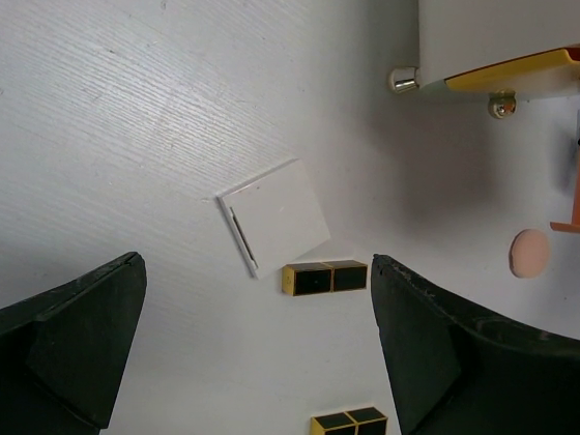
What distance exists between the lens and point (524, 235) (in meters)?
0.491

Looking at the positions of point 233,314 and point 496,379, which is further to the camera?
point 233,314

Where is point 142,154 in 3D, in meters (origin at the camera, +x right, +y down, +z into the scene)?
(-0.108, -0.046, 0.291)

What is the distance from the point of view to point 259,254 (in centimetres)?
33.0

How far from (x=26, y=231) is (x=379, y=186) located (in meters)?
0.293

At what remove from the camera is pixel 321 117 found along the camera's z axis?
354mm

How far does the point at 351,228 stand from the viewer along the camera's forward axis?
14.99 inches

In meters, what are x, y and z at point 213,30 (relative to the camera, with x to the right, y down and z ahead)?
(-0.058, -0.142, 0.304)

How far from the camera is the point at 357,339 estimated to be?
0.399 metres

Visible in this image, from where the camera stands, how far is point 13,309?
8.8 cm

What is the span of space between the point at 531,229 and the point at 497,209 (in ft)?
0.225

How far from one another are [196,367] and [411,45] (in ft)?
1.146

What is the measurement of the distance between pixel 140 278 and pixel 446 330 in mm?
105

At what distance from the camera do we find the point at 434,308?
0.308ft

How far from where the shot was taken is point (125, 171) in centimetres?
28.7

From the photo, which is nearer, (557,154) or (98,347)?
(98,347)

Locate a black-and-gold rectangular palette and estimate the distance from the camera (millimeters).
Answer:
(325, 277), 348 millimeters
